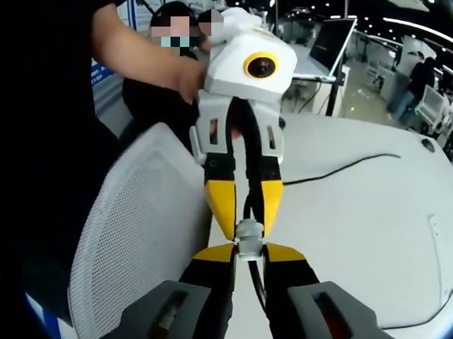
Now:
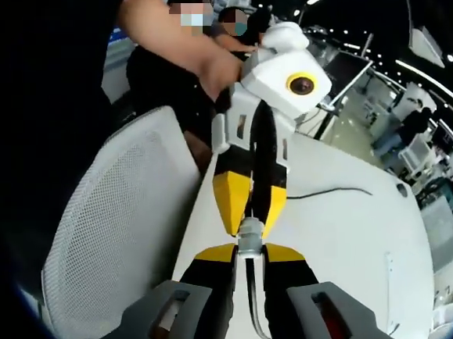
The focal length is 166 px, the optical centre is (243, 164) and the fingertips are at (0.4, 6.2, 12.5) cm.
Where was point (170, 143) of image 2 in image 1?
[172, 156]
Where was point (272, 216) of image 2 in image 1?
[269, 213]
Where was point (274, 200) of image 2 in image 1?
[267, 196]
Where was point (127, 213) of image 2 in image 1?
[144, 232]
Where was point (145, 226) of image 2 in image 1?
[166, 242]
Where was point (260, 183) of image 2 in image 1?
[254, 180]
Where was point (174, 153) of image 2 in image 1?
[177, 165]
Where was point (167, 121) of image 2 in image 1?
[164, 137]
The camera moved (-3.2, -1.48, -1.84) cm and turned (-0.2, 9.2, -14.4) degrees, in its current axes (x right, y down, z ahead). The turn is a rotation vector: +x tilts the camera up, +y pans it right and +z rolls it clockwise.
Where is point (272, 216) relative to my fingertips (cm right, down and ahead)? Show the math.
Match in image 1: (269, 213)
Lens distortion: small
Without the rotation = (269, 213) rotated by (0.2, -9.2, 14.4) degrees = (230, 214)
Shift in x = 230 - 272 = -42 px
Pixels from centre = 230 - 243 = -13 px
Depth = (focal length * move right - pixels from centre * move ahead) / shift = (166 * (-3.2) - (-13) * (-1.84)) / (-42) = (-531.2 - 23.92) / (-42) = -555.12 / (-42) = 13.2 cm
Right of the camera ~ 2.4 cm
Down from the camera ~ 4.4 cm
Offset = (right, down, depth) - fingertips = (2.4, 4.4, 13.2) - (0.4, 6.2, 12.5) = (2.0, -1.8, 0.7) cm
Between the fingers? maybe
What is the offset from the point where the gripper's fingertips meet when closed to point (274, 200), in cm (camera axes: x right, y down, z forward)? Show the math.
Match in image 1: (267, 196)
Lens distortion: small
Without the rotation = (267, 196) rotated by (0.2, -9.2, 14.4) degrees = (232, 197)
Shift in x = 232 - 274 = -42 px
Pixels from centre = 232 - 243 = -11 px
Depth = (focal length * move right - pixels from centre * move ahead) / shift = (166 * (-3.2) - (-11) * (-1.84)) / (-42) = (-531.2 - 20.24) / (-42) = -551.44 / (-42) = 13.1 cm
Right of the camera ~ 2.5 cm
Down from the camera ~ 3.0 cm
Offset = (right, down, depth) - fingertips = (2.5, 3.0, 13.1) - (0.4, 6.2, 12.5) = (2.1, -3.2, 0.6) cm
Between the fingers? no
